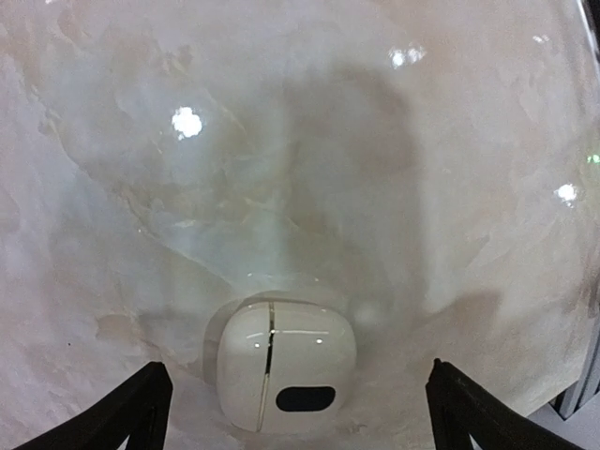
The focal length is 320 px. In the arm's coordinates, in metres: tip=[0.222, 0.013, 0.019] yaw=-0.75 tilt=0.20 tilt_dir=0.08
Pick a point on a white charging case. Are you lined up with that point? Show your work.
White charging case: pixel (286, 358)
Spot straight below the gripper: (298, 385)
Error right in the image ~ -0.004 m
Error up in the image ~ 0.013 m
Image right, in the arm's axes = (cos(yaw), sin(yaw)) = (cos(-0.75), sin(-0.75)) = (0.732, -0.682)
Image up, in the arm's axes = (-sin(yaw), cos(yaw)) = (0.682, 0.732)
Move = error right * image right + error up * image up = -0.004 * (0.732, -0.682) + 0.013 * (0.682, 0.732) = (0.006, 0.012) m
New position = tip + move = (0.222, 0.013) + (0.006, 0.012) = (0.228, 0.025) m
Distance to move = sqrt(0.006**2 + 0.012**2) = 0.013 m
Lined up (within 0.02 m)? 0.013 < 0.02, so yes
